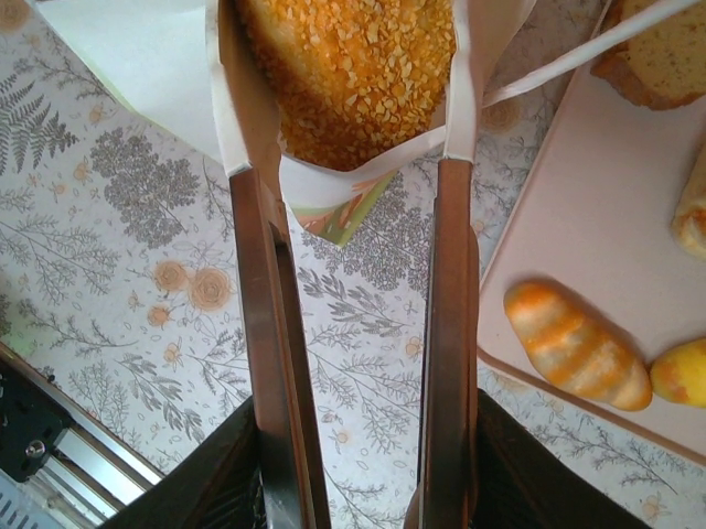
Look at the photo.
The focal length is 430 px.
Q: how far between the beige-pink tray seen at [585, 220] and the yellow pastry seen at [678, 373]
(in millimeters) A rough figure will do.
A: Roughly 136 millimeters.
Q: please estimate depth for the brown slice seen at [662, 55]
(in millimeters) A rough figure will do.
A: Roughly 345 millimeters.
Q: Quick one: depth of the beige-pink tray seen at [585, 220] in millimeters? A rough figure will do.
A: Roughly 362 millimeters.
Q: Can you tell if the yellow pastry seen at [678, 373] is closer to the camera than the big oval loaf seen at [353, 66]?
A: No.
Q: Depth of the striped roll seen at [574, 344] from the viewer in millimeters? A rough figure will do.
A: Roughly 321 millimeters.
Q: Which is the more distant of the spot at [35, 317] and the spot at [263, 447]?
A: The spot at [35, 317].
Q: Give the depth of the spot at [349, 153] relative to the camera. (in millimeters) A rough figure will do.
A: Roughly 133 millimeters.
